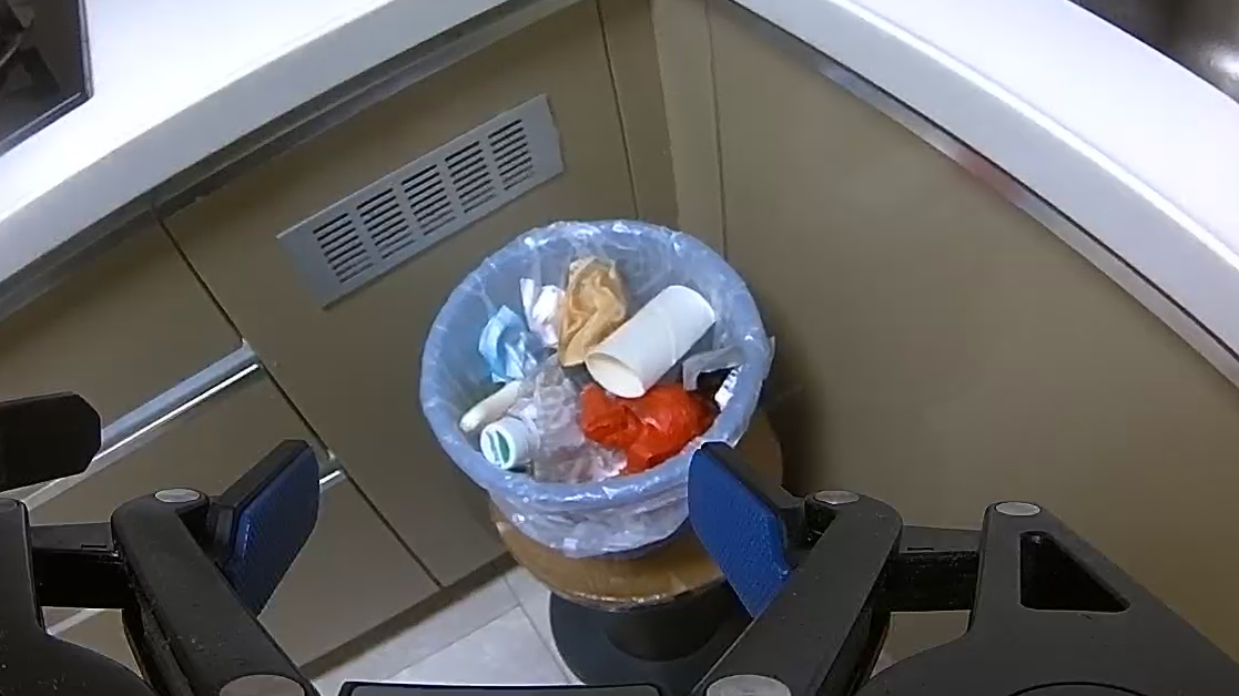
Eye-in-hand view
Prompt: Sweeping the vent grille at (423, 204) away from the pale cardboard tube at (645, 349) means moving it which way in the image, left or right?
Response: Left

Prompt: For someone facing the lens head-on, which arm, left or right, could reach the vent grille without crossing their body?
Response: Right

